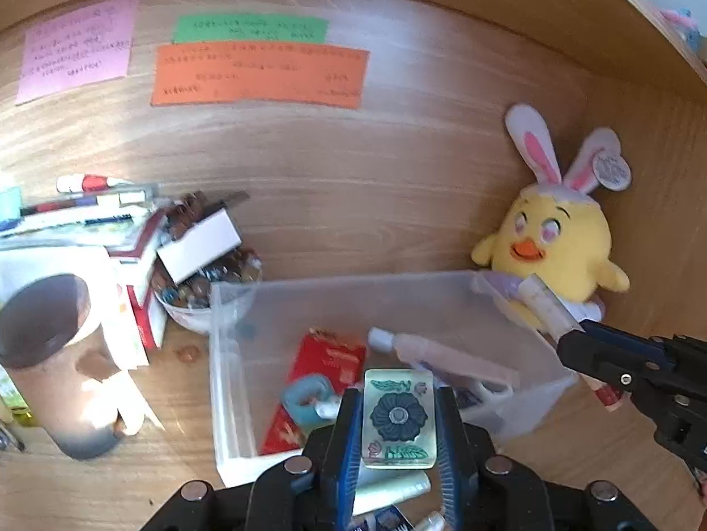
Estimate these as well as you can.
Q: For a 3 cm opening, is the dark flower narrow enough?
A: Yes.
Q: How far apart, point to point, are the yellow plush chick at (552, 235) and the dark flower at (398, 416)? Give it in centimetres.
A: 30.9 cm.
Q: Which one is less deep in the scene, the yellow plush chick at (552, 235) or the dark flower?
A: The dark flower.
